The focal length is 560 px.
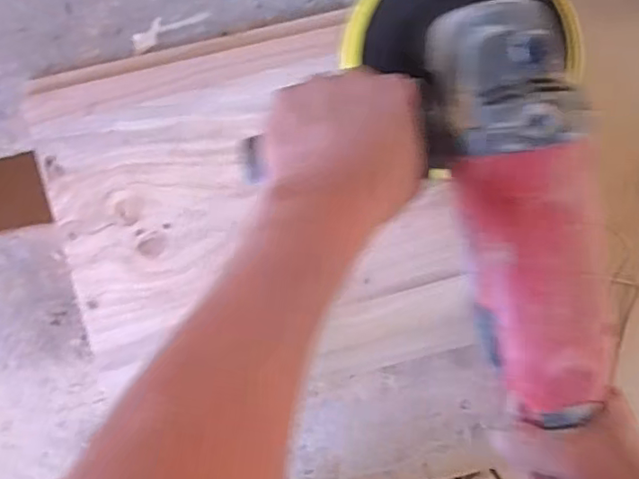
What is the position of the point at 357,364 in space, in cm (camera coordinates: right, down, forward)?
(3.1, 10.5, 50.8)

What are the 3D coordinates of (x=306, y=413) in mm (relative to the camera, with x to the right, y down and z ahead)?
(-12, 148, 516)

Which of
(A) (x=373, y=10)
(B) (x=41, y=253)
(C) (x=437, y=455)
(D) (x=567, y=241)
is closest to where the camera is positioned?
(D) (x=567, y=241)

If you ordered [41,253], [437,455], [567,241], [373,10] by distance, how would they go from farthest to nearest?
[437,455]
[41,253]
[373,10]
[567,241]

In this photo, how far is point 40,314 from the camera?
47.0 centimetres

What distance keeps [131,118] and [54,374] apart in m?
0.229

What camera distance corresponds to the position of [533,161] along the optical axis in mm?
325

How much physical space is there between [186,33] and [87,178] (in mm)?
137

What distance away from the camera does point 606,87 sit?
3.809 ft

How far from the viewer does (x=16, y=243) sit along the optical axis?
1.494 ft

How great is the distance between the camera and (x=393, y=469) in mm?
546

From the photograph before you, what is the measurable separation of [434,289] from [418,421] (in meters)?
0.126

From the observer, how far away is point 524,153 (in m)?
0.325

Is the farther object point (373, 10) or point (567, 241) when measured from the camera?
point (373, 10)

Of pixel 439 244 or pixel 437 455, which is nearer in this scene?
pixel 439 244

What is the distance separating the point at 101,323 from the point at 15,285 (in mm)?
81

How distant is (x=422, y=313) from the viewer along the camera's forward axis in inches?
19.42

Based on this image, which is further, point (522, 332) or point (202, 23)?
point (202, 23)

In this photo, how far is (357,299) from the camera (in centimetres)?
47.6

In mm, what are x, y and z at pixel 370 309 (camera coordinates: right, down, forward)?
(42, 56, 485)

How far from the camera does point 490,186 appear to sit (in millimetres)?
342

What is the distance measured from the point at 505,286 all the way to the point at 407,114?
0.126 m

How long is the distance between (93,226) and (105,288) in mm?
51
